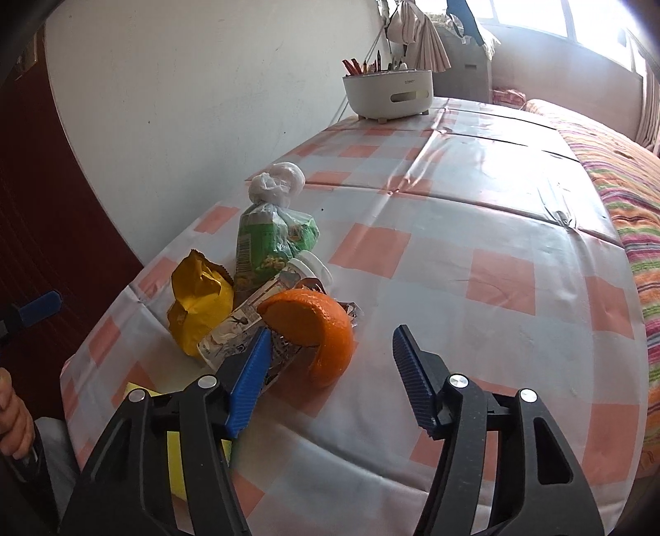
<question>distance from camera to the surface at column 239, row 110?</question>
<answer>about 54 centimeters</answer>
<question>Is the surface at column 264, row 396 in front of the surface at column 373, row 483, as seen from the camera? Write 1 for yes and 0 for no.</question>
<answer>0</answer>
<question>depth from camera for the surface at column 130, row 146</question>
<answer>about 35 centimeters</answer>
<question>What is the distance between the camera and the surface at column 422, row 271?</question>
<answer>about 18 centimeters</answer>
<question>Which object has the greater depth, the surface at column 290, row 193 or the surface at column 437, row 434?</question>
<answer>the surface at column 290, row 193</answer>
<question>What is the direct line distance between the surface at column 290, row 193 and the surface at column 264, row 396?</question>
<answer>about 16 centimeters</answer>
